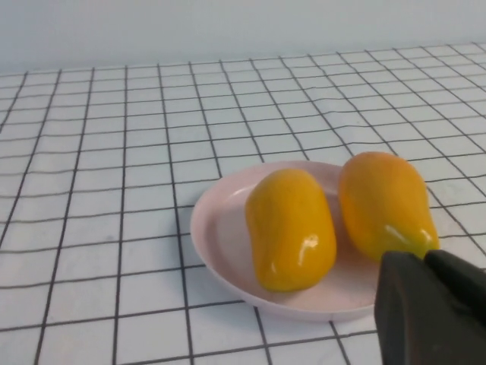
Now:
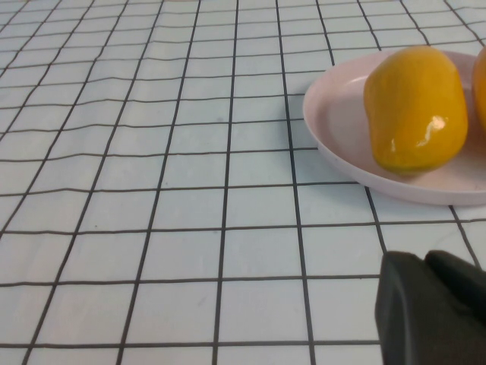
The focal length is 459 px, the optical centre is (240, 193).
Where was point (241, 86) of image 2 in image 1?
[131, 199]
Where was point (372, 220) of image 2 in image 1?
[261, 342]
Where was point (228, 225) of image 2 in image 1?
[118, 362]
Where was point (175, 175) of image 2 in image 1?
[62, 306]
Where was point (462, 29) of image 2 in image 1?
[330, 134]
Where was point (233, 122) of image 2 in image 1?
[123, 240]
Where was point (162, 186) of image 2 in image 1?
[48, 321]
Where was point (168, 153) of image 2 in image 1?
[55, 281]
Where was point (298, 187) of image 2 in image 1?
[190, 310]
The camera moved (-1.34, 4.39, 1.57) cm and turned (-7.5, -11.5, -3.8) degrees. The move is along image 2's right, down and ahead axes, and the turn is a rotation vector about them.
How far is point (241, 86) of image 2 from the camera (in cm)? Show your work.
In image 1: (131, 199)
Lens distortion: small
Corrected for the turn = (131, 199) rotated by (7.5, 11.5, 3.8) degrees = (227, 135)
Disparity in y = 135 - 86 = 49 px
Pixels from centre = 135 - 193 = -58 px
Depth = (focal length * move down - pixels from centre * move ahead) / disparity = (459 * 4.39 - (-58) * 1.57) / 49 = (2015.01 - (-91.06)) / 49 = 2106.07 / 49 = 43.0 cm
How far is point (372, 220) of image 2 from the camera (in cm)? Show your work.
In image 1: (261, 342)
Lens distortion: small
Corrected for the turn = (261, 342) rotated by (7.5, 11.5, 3.8) degrees = (345, 285)
Disparity in y = 285 - 220 = 65 px
Pixels from centre = 285 - 193 = 92 px
Depth = (focal length * move down - pixels from centre * move ahead) / disparity = (459 * 4.39 - 92 * 1.57) / 65 = (2015.01 - 144.44) / 65 = 1870.57 / 65 = 28.8 cm
